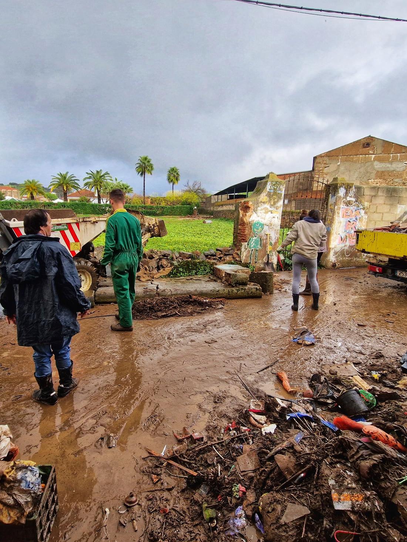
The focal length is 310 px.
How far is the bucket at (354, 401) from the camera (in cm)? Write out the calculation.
Opposite edges: (344, 392), (359, 415)
Actual size ≈ 25.0 cm
Size in the image = sqrt((359 - 344)^2 + (415 - 392)^2) = 27 px
Distance = focal length * actual size / size in the image = 310 * 25.0 / 27 = 287.0 cm
